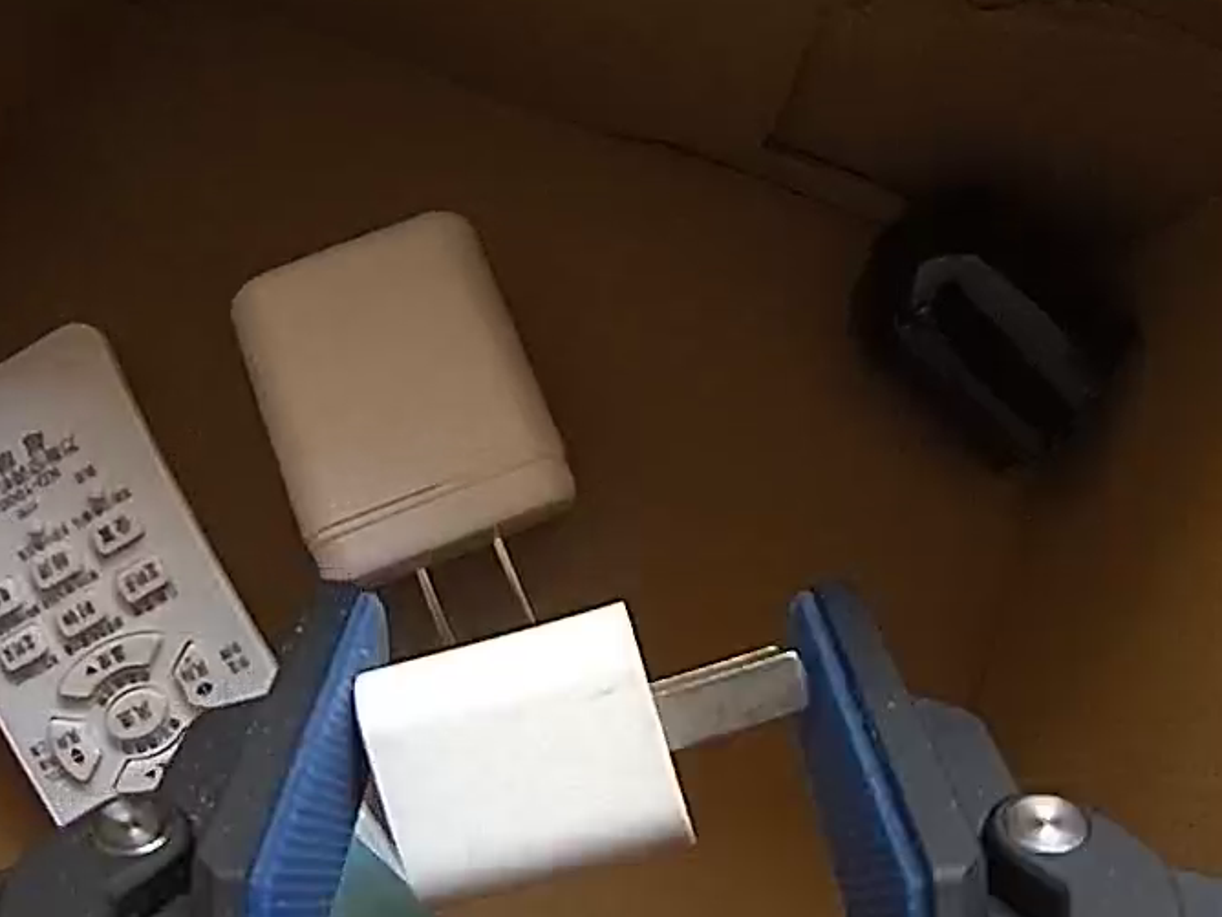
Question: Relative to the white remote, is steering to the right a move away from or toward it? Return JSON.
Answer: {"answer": "away from"}

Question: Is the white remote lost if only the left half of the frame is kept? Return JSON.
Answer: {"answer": "no"}

